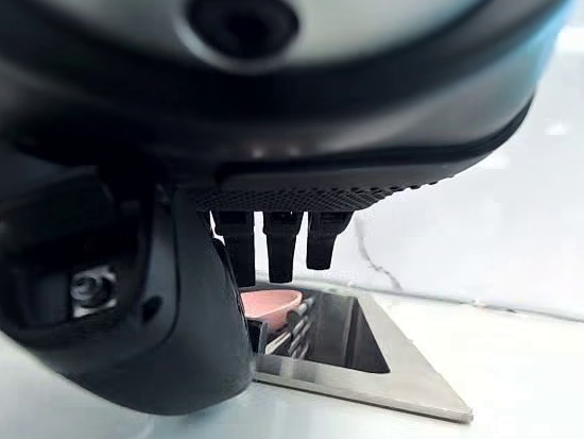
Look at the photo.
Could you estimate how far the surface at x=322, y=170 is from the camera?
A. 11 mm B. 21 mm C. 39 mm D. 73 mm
D.
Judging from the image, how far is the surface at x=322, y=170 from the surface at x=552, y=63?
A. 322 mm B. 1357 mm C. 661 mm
C.
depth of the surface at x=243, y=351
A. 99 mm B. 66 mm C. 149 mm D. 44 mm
A.
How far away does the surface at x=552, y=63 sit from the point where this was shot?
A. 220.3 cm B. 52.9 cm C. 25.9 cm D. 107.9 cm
B.
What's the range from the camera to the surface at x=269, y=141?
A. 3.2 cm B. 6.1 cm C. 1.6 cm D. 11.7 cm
B.
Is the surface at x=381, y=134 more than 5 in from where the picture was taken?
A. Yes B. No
B.
